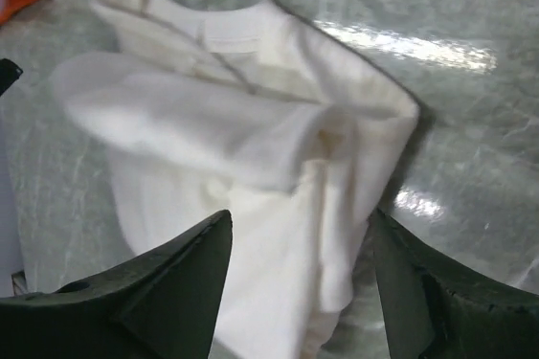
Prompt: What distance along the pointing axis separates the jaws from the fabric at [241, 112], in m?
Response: That'd be 0.068 meters.

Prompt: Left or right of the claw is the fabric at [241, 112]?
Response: Should be left.

